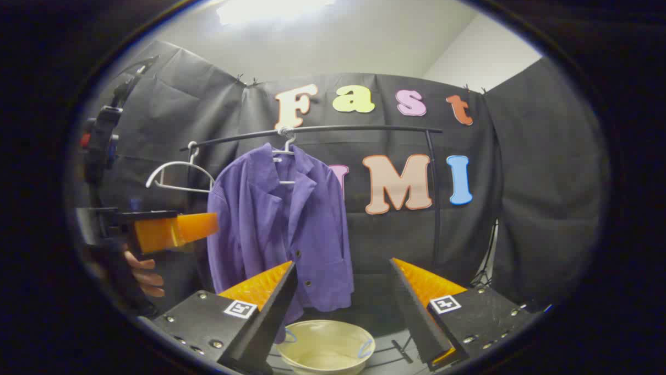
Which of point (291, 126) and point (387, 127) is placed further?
point (291, 126)

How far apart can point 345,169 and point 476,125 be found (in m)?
0.98

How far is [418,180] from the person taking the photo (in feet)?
2.64

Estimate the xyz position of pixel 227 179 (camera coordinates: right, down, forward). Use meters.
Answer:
(-0.252, -0.023, 0.365)

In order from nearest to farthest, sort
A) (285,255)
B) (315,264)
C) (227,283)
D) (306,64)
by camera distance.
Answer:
1. (227,283)
2. (285,255)
3. (315,264)
4. (306,64)

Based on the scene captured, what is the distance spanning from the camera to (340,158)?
844 mm

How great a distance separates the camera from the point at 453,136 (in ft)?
2.72

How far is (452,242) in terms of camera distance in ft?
2.44

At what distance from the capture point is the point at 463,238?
2.426ft

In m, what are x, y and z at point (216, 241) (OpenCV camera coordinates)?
(-0.257, 0.132, 0.310)

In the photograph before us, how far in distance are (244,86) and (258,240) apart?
1167 millimetres

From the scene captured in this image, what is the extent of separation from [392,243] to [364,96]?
0.93 m

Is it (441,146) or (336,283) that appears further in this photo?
(441,146)

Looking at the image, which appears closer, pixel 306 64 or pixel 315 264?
pixel 315 264

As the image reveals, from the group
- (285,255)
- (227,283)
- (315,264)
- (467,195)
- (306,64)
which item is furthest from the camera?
(306,64)

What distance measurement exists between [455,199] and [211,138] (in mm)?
1306

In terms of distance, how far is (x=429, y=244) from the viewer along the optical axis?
761 millimetres

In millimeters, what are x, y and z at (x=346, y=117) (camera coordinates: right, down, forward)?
(71, -431, 890)

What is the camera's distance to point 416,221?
0.79 metres

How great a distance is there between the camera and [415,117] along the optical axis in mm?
873

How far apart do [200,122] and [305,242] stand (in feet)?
2.60

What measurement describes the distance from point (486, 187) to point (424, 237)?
1.736ft

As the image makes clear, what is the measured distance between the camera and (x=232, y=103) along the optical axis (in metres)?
0.83
